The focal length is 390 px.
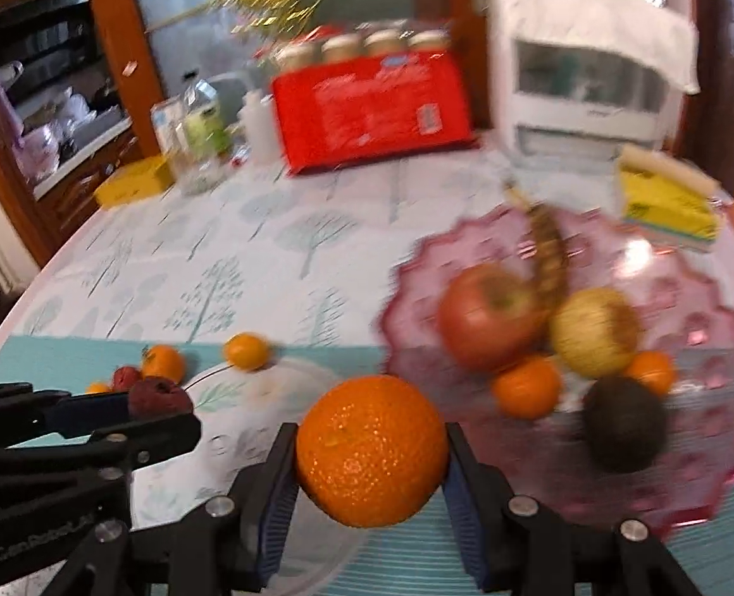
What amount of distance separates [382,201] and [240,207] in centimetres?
20.4

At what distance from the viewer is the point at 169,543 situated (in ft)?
0.203

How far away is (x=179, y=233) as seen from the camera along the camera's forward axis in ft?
1.639

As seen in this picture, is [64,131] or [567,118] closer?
[567,118]

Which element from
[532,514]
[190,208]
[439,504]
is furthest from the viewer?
[190,208]

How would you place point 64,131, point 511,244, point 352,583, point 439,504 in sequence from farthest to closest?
point 64,131
point 511,244
point 439,504
point 352,583

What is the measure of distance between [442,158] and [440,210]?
15.1cm

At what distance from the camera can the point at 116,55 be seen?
58.2cm

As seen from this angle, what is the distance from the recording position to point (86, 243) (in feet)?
1.844

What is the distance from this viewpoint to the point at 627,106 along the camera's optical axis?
0.398 meters

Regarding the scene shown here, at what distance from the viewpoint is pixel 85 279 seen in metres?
0.468

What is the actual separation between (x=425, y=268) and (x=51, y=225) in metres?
1.505

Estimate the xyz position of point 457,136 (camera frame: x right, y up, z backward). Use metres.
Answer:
(0.133, 0.244, -0.535)

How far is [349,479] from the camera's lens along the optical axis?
0.287ft

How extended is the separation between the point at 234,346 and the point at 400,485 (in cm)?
23.4

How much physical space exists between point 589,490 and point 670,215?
345 mm

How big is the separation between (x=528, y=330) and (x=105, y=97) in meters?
2.264

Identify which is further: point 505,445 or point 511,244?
point 511,244

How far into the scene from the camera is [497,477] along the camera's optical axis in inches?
3.37

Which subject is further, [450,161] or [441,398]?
[450,161]

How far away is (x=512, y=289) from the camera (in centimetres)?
21.6

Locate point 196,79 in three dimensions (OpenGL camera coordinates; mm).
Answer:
(-307, 404, -573)

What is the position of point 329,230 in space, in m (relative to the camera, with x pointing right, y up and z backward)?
(-0.042, 0.078, -0.438)
